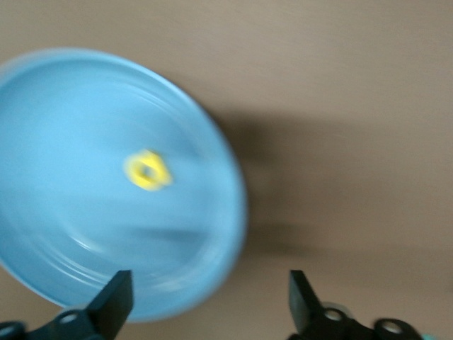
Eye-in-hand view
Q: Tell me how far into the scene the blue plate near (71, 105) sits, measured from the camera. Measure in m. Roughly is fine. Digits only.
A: 0.18
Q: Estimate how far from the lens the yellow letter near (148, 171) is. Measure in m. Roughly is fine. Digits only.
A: 0.19
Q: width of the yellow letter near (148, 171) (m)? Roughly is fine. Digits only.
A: 0.03
